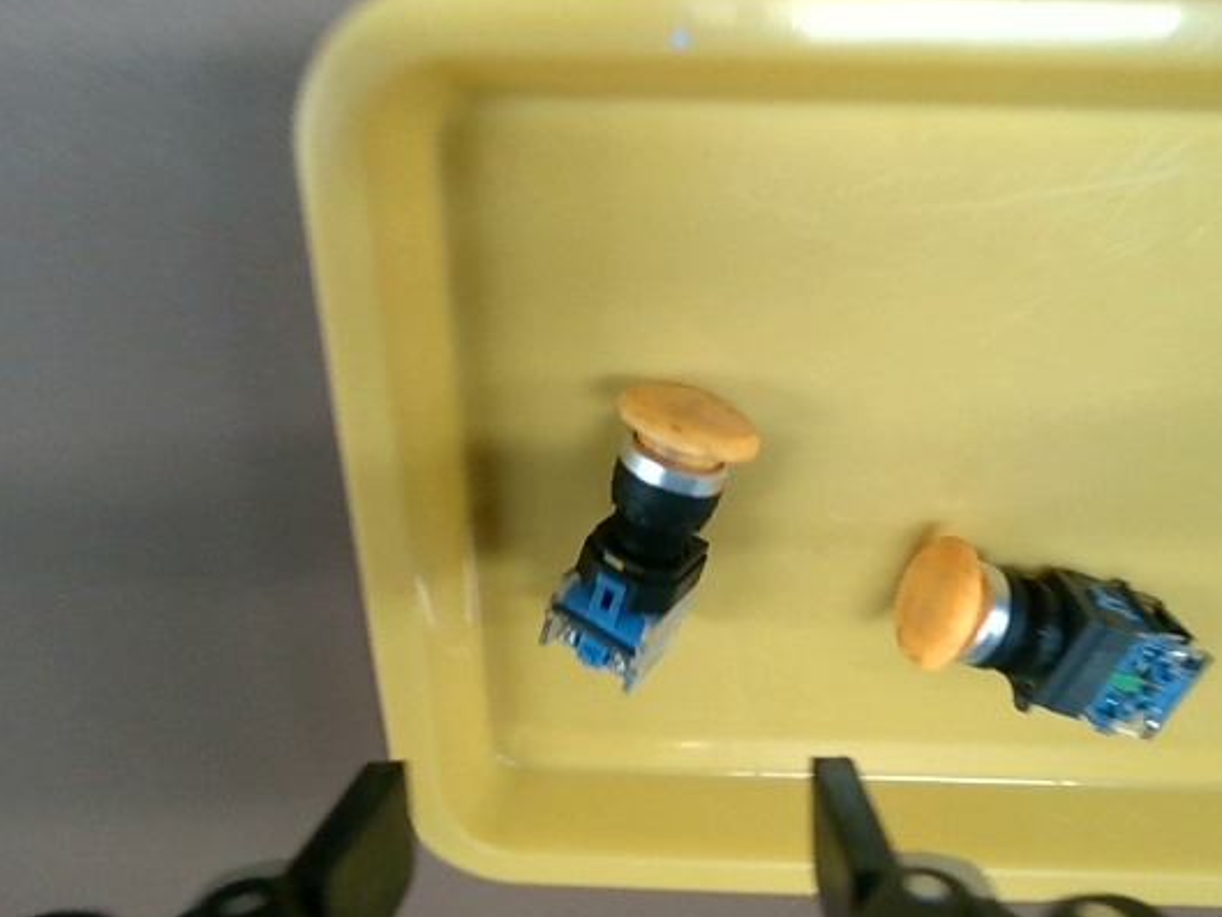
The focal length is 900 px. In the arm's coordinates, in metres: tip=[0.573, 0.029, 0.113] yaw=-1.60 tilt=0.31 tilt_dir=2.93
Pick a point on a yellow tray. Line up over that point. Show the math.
Yellow tray: pixel (1036, 266)
Going straight down, the gripper lands at: (640, 574)
Gap right in the image: about 0.101 m
Gap up in the image: about 0.074 m
Image right, in the arm's axes = (cos(yaw), sin(yaw)) = (cos(-1.60), sin(-1.60)) = (-0.029, -1.000)
Image up, in the arm's axes = (-sin(yaw), cos(yaw)) = (1.000, -0.029)
Move = gap right * image right + gap up * image up = 0.101 * (-0.029, -1.000) + 0.074 * (1.000, -0.029) = (0.071, -0.103) m
Target = tip + move = (0.573, 0.029) + (0.071, -0.103) = (0.644, -0.074) m
Distance to move = sqrt(0.071^2 + (-0.103)^2) = 0.125 m
Lined up before the move (within 0.02 m)? 0.125 >= 0.02, so no
